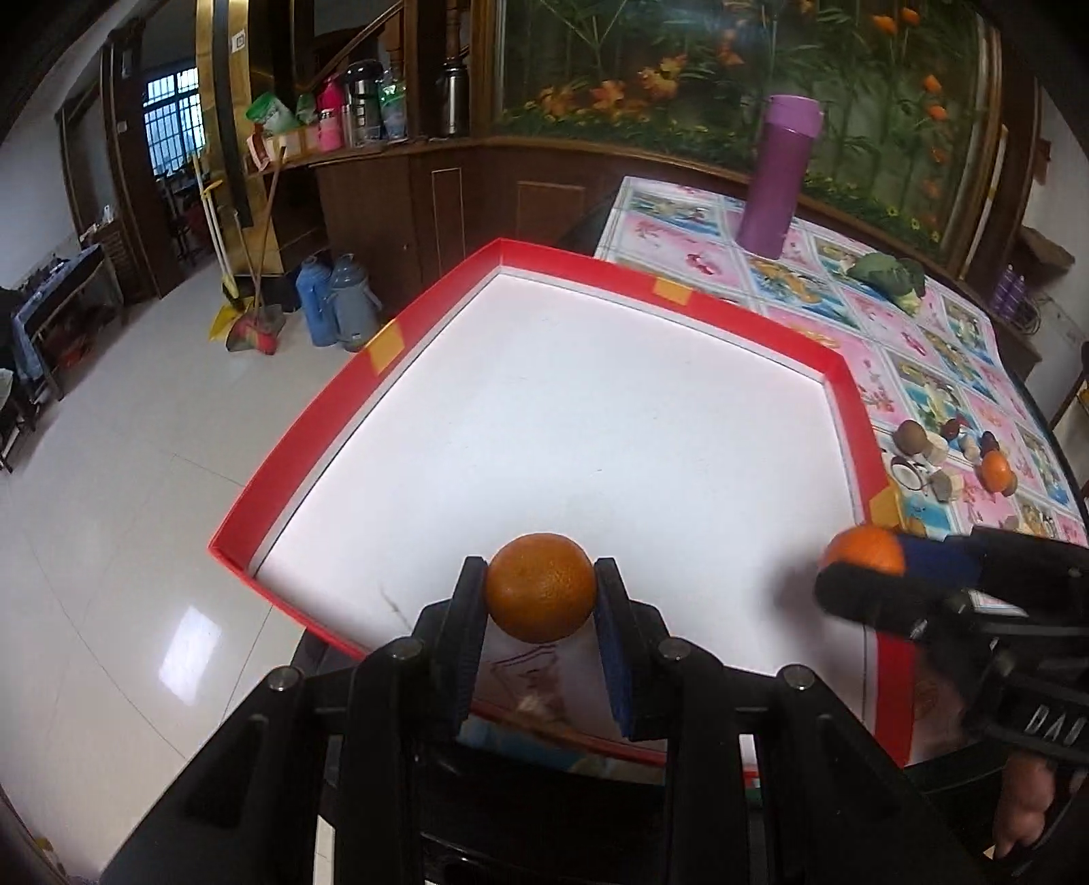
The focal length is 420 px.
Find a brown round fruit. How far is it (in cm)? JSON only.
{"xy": [538, 588], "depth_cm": 10.6}
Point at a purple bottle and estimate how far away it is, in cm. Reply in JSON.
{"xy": [776, 198], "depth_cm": 35.9}
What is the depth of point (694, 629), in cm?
13.5
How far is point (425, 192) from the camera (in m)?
1.146
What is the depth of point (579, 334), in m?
0.239
